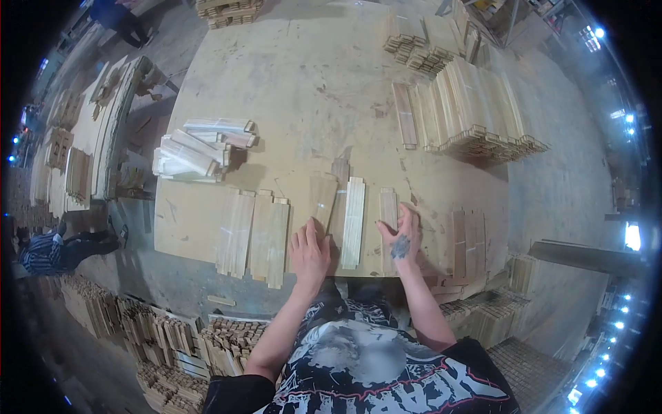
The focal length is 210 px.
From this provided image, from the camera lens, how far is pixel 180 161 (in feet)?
1.50

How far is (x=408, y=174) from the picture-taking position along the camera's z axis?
57.1cm

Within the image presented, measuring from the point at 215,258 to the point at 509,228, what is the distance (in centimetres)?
216.3

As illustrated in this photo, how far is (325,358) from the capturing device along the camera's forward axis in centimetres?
27.3

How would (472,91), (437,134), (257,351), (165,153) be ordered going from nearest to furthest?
(257,351)
(472,91)
(165,153)
(437,134)

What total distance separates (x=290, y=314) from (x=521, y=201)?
2.36 m

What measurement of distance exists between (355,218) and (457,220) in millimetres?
332

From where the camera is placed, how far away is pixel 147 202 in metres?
1.24

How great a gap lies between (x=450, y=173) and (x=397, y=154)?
0.19 meters

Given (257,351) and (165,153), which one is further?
(165,153)

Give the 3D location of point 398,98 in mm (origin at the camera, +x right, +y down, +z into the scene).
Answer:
(213, -353, 570)

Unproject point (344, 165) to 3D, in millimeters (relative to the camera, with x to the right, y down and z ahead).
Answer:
(39, -122, 557)

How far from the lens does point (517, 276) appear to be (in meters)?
1.03

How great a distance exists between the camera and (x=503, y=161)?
1.928 ft

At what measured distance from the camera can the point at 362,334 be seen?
35.0cm

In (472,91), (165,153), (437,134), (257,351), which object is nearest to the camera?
(257,351)

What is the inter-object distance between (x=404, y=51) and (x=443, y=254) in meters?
0.67

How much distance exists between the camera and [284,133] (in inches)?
21.78

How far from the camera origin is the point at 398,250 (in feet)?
1.57

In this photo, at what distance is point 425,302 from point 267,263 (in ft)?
1.32

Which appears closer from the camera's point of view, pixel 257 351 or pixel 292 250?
pixel 257 351

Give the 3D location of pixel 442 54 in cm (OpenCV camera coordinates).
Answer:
(34.4, -48.1, 44.5)

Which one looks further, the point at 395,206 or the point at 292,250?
the point at 395,206
